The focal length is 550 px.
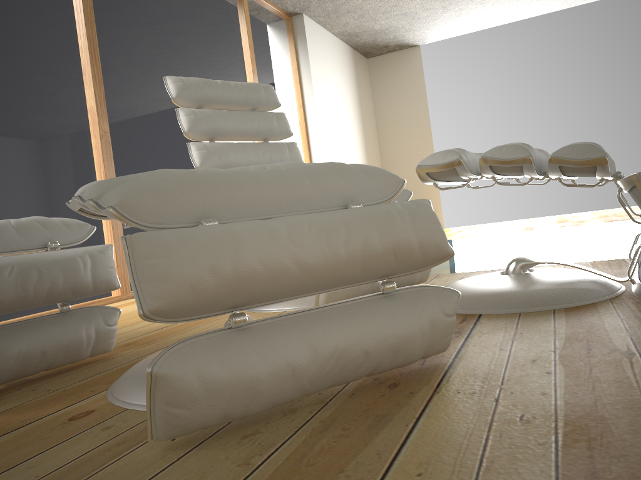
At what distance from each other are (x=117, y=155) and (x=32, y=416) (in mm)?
2418

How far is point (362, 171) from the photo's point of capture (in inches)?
41.9

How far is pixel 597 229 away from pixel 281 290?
340cm

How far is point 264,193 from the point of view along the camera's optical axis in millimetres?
940

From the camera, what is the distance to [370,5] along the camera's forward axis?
5740 millimetres

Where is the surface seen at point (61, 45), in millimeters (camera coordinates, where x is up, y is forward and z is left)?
(940, 2936, 1373)

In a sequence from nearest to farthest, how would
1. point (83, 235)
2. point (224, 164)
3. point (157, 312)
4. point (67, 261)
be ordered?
point (157, 312) → point (67, 261) → point (83, 235) → point (224, 164)

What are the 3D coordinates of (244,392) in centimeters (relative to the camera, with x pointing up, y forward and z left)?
(-23, 76, 10)

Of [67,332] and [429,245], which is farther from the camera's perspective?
[67,332]

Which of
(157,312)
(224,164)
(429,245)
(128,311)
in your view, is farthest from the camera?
(128,311)

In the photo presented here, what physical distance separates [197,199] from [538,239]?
122 inches

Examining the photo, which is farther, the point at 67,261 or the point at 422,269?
the point at 67,261

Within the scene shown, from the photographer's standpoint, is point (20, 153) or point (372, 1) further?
point (372, 1)

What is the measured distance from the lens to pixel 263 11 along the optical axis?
521 centimetres

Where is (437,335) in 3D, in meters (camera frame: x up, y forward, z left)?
(-0.19, 0.96, -0.20)

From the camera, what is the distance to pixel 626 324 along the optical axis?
1105 millimetres

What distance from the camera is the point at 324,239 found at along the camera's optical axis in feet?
2.81

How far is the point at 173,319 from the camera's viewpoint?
0.76 metres

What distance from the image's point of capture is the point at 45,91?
2.81 m

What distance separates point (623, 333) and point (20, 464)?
1034mm

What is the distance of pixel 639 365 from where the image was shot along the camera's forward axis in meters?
0.85

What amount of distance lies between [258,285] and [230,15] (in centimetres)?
428

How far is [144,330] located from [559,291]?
1.30m
